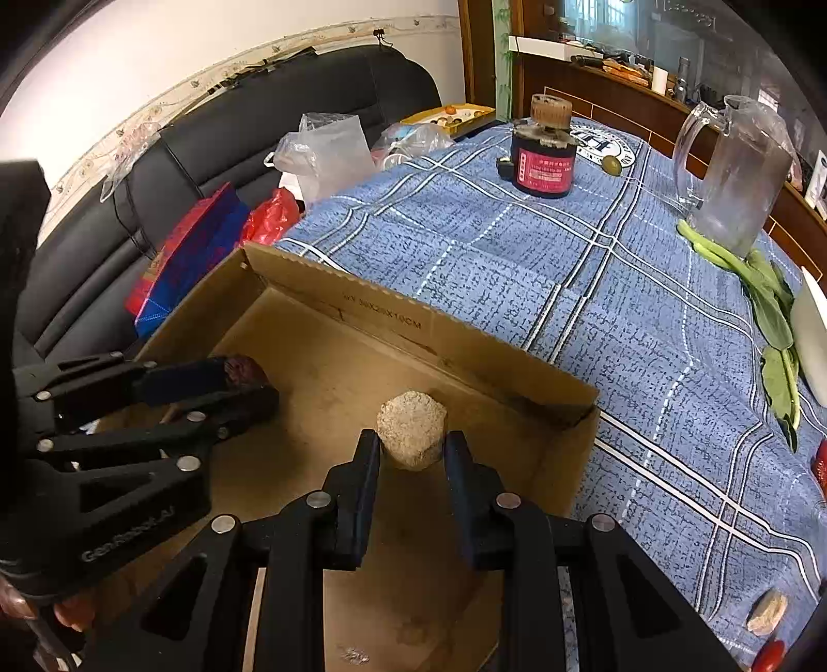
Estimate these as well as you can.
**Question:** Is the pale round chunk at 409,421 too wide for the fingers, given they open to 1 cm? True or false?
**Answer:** true

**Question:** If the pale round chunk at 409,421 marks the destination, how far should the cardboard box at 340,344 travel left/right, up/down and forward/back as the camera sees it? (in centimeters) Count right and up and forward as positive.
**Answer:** [4, -3, -5]

